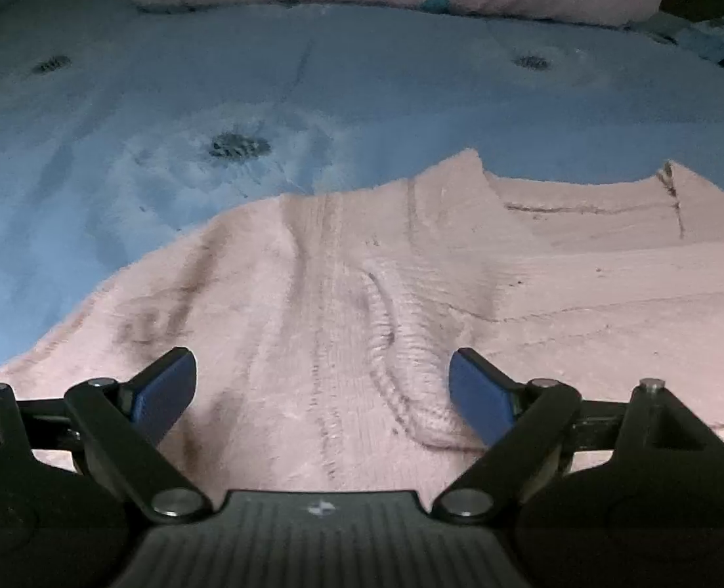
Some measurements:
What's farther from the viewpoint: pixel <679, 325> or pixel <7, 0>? pixel <7, 0>
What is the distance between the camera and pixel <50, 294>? 22.9 cm
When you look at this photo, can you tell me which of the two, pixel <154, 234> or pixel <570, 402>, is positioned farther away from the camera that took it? pixel <154, 234>
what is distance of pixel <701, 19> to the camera 71.3 cm
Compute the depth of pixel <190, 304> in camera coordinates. 21.9 cm
